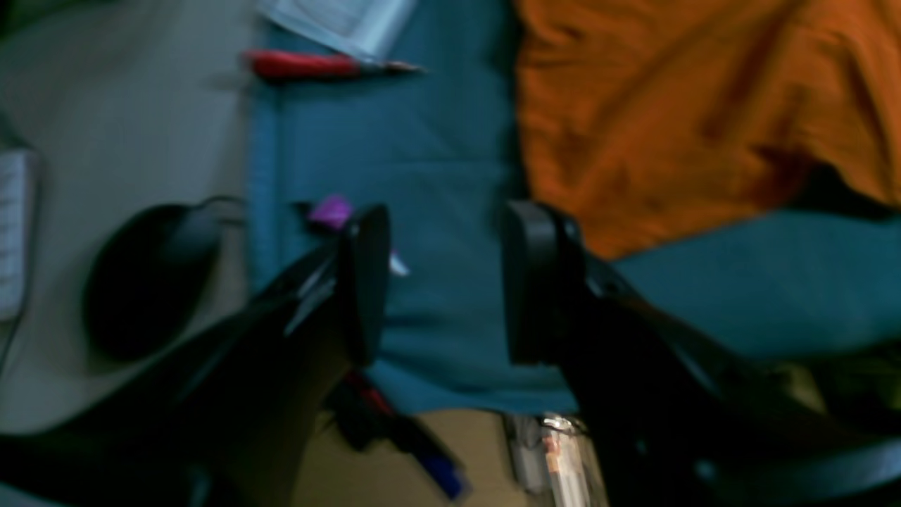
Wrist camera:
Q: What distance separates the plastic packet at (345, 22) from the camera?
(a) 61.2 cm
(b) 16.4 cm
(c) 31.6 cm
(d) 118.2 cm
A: (c) 31.6 cm
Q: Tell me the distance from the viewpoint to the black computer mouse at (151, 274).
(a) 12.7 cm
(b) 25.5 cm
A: (b) 25.5 cm
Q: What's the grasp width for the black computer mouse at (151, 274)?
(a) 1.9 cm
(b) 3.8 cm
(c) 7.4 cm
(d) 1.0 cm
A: (c) 7.4 cm
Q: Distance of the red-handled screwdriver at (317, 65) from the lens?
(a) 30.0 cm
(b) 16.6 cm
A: (a) 30.0 cm
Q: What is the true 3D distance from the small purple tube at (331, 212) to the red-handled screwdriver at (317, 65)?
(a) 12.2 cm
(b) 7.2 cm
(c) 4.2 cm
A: (a) 12.2 cm
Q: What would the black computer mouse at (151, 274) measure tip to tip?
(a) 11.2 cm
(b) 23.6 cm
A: (a) 11.2 cm
